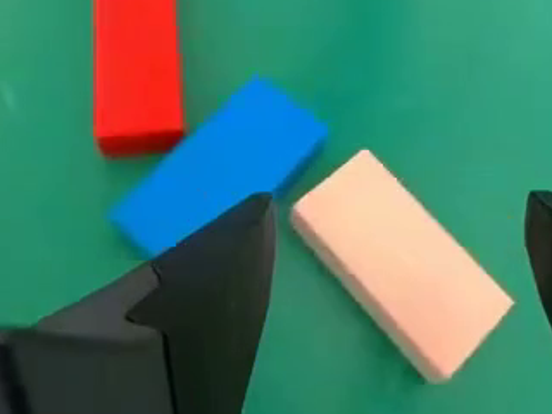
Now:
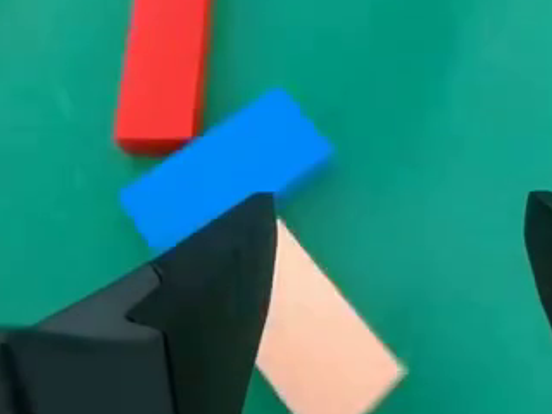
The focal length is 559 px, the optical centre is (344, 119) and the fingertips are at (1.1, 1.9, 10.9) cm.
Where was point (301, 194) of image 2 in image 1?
[296, 183]
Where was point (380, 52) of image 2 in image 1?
[351, 39]
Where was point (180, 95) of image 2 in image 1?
[163, 86]
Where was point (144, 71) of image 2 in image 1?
[119, 62]
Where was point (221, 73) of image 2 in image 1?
[194, 64]
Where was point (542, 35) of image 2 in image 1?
[498, 21]
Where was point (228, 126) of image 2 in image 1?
[221, 116]
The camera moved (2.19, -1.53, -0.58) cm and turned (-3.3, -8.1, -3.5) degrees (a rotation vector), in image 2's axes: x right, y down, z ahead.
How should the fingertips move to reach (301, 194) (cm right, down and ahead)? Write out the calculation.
In image 1: (296, 183)
Lens distortion: small
Corrected for the turn = (296, 183) rotated by (3.3, 8.1, 3.5) degrees = (372, 150)
Parallax in x = 372 - 301 = 71 px
Pixels from centre = 372 - 344 = 28 px
Depth = (focal length * move right - pixels from centre * move ahead) / parallax = (559 * 2.19 - 28 * (-0.58)) / 71 = (1224.21 - (-16.24)) / 71 = 1240.45 / 71 = 17.5 cm
Right of the camera = (x - centre x) * depth / focal length = (301 - 344) * 17.5 / 559 = -1.3 cm
Down from the camera = (y - centre y) * depth / focal length = (194 - 119) * 17.5 / 559 = 2.3 cm
Offset = (right, down, depth) - fingertips = (-1.3, 2.3, 17.5) - (1.1, 1.9, 10.9) = (-2.4, 0.4, 6.6) cm
Would closing now pinch that exact spot? no
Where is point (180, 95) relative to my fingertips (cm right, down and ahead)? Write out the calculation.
In image 1: (163, 86)
Lens distortion: small
Corrected for the turn = (163, 86) rotated by (3.3, 8.1, 3.5) degrees = (249, 47)
Parallax in x = 249 - 180 = 69 px
Pixels from centre = 249 - 344 = -95 px
Depth = (focal length * move right - pixels from centre * move ahead) / parallax = (559 * 2.19 - (-95) * (-0.58)) / 69 = (1224.21 - 55.1) / 69 = 1169.11 / 69 = 16.9 cm
Right of the camera = (x - centre x) * depth / focal length = (180 - 344) * 16.9 / 559 = -5.0 cm
Down from the camera = (y - centre y) * depth / focal length = (95 - 119) * 16.9 / 559 = -0.7 cm
Offset = (right, down, depth) - fingertips = (-5.0, -0.7, 16.9) - (1.1, 1.9, 10.9) = (-6.1, -2.6, 6.0) cm
Would closing now pinch that exact spot? no
